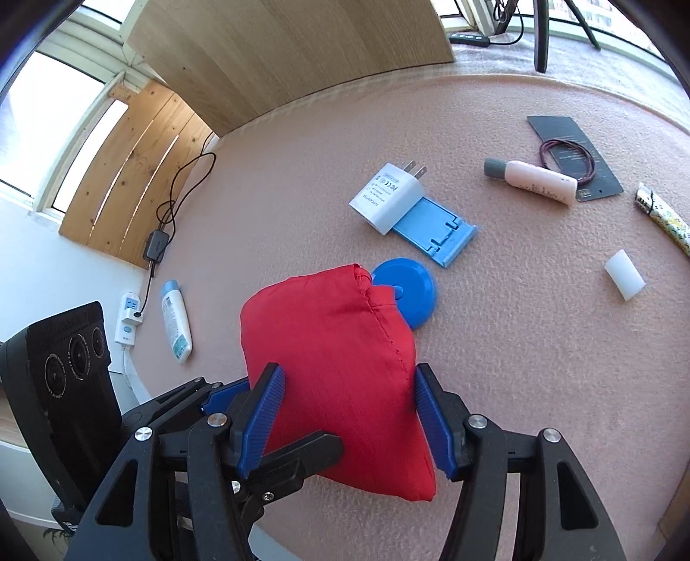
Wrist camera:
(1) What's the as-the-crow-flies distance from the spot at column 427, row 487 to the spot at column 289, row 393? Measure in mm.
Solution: 89 mm
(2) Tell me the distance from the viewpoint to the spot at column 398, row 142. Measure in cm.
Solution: 21.9 cm
